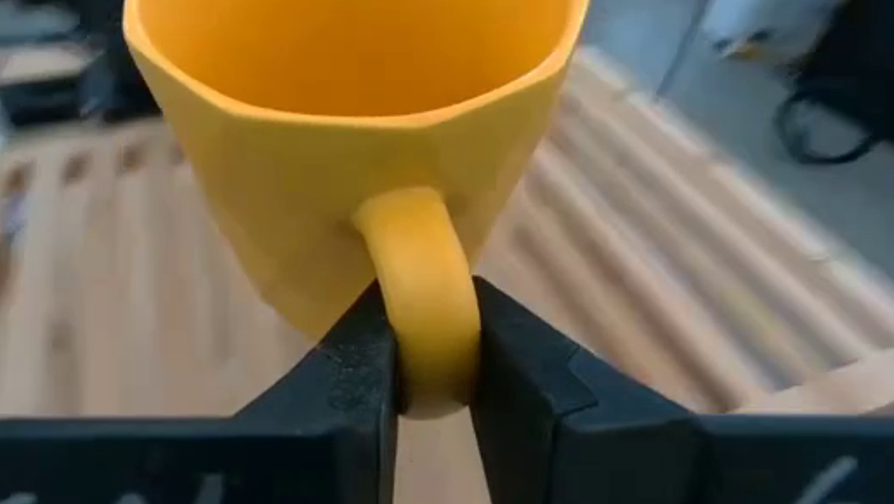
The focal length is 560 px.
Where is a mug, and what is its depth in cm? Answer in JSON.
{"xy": [353, 16], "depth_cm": 14.9}
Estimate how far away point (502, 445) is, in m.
0.077
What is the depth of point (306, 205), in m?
0.102
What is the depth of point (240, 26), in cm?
13.2
